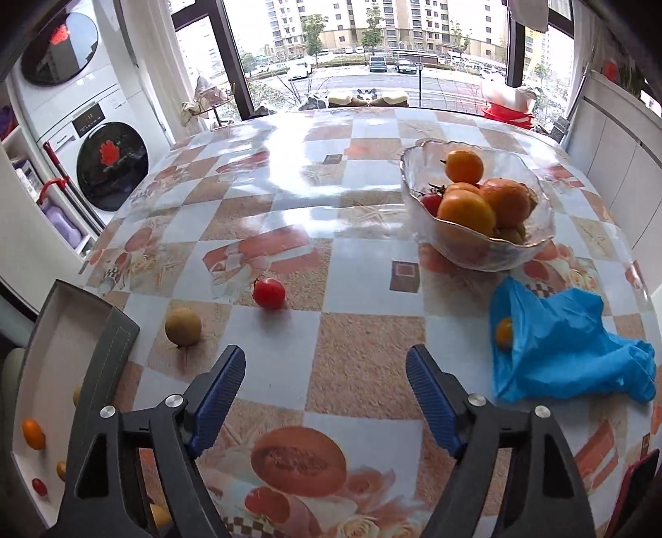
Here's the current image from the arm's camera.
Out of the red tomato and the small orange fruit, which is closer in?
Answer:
The small orange fruit is nearer the lens.
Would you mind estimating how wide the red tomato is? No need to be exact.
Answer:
2 cm
